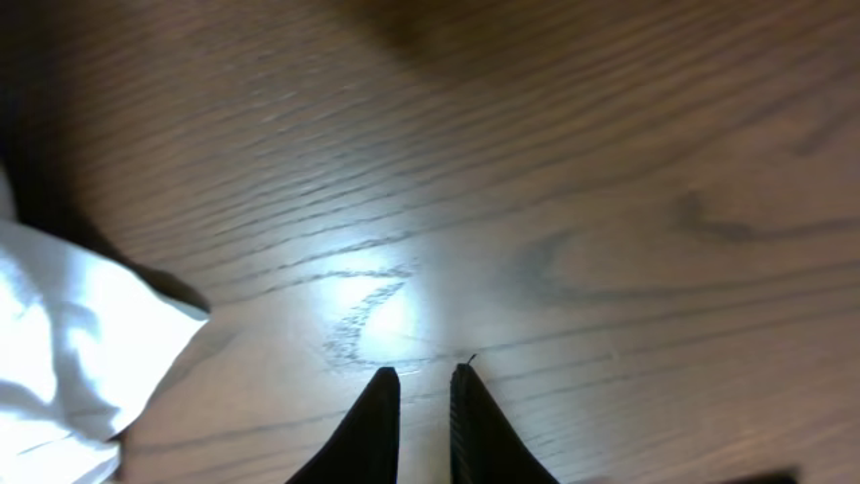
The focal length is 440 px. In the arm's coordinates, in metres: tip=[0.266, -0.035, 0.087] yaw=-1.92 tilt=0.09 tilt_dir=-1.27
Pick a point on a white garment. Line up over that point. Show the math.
White garment: at (97, 334)
Going straight down, the gripper lands at: (410, 236)
Error right in the picture: about -0.145 m
Error up in the picture: about -0.046 m
Picture right, in the arm's axes = (cos(yaw), sin(yaw)) = (cos(-1.92), sin(-1.92)) = (-0.342, -0.940)
Picture up, in the arm's axes = (-sin(yaw), cos(yaw)) = (0.940, -0.342)
Move = error right * picture right + error up * picture up = -0.145 * (-0.342, -0.940) + (-0.046) * (0.940, -0.342) = (0.006, 0.152) m
Target = tip + move = (0.266, -0.035) + (0.006, 0.152) = (0.272, 0.117) m
Distance to move = sqrt(0.006^2 + 0.152^2) = 0.152 m
Lined up before the move (within 0.02 m)? 0.152 >= 0.02, so no
